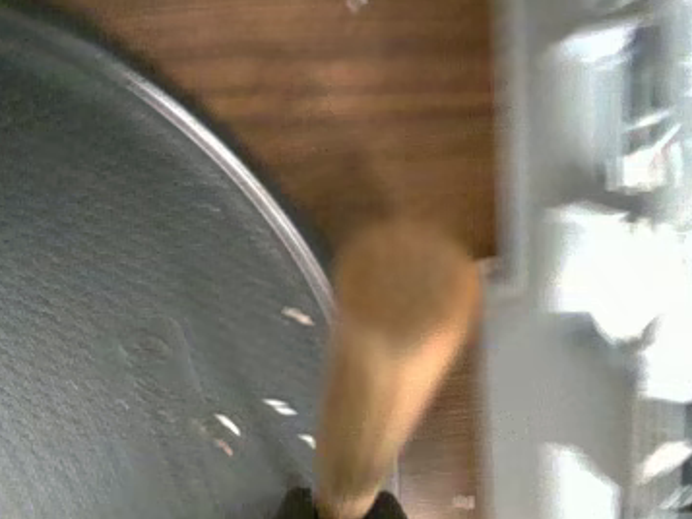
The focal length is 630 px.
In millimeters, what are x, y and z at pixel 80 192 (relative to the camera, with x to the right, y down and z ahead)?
(-84, -21, 200)

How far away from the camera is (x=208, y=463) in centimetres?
23.0

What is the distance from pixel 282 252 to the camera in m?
0.213

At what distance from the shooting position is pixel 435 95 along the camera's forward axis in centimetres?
20.5

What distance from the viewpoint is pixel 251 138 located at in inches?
7.92

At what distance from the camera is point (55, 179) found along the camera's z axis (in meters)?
0.198

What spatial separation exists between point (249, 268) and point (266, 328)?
0.022 m

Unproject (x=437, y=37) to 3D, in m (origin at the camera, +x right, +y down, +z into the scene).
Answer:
(0.028, -0.069, 0.200)

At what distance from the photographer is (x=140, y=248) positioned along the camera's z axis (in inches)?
8.14

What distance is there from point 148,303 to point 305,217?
6.1 centimetres

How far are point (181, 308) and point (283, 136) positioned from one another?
68 millimetres

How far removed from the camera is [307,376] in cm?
22.5

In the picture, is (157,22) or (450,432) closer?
(157,22)

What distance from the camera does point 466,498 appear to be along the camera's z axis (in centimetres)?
25.1

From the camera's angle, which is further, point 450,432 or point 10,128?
point 450,432

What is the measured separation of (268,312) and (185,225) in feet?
0.134

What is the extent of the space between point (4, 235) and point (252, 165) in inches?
3.26

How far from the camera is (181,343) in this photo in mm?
217

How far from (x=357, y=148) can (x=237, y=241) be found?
50 millimetres

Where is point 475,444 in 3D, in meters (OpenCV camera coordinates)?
(0.051, 0.073, 0.244)
